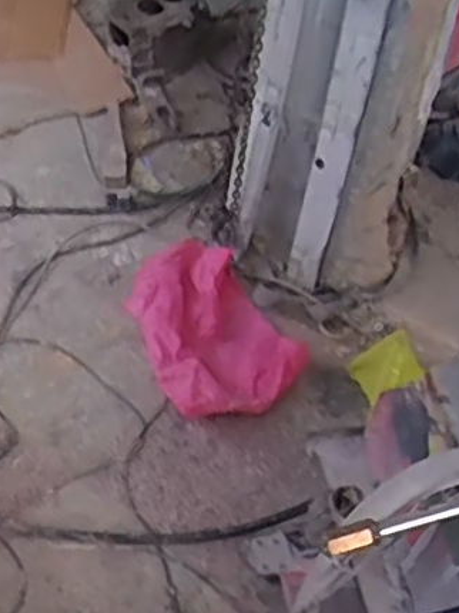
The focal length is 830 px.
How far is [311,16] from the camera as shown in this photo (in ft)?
5.482

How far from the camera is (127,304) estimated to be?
194.4 cm

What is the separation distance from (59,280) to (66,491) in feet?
1.895

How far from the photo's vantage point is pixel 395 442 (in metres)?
1.001

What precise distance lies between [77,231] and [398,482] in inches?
55.66

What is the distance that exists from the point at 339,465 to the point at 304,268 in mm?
961

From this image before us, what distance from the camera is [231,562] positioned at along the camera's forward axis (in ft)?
5.111

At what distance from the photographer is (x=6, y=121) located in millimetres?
2326

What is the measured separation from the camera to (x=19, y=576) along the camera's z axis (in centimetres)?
151.0

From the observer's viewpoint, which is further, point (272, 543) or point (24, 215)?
point (24, 215)

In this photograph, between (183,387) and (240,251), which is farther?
(240,251)

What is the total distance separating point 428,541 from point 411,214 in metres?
1.335

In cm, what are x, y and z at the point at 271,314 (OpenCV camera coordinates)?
(9.6, 2.0, 194.2)

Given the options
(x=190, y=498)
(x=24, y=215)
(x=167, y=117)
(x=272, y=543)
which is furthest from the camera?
(x=167, y=117)

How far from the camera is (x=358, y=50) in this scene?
1659 mm

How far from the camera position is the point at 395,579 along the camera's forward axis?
100.5 centimetres

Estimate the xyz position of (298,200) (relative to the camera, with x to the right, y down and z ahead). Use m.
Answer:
(0.153, -0.234, 1.928)

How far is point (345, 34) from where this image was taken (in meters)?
1.658

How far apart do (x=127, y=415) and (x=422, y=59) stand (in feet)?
3.122

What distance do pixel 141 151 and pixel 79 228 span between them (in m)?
0.370

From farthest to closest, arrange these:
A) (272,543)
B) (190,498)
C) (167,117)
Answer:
(167,117), (190,498), (272,543)

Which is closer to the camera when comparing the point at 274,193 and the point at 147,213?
the point at 274,193

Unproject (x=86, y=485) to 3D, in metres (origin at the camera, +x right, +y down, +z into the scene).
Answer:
(-0.292, 0.364, 1.646)
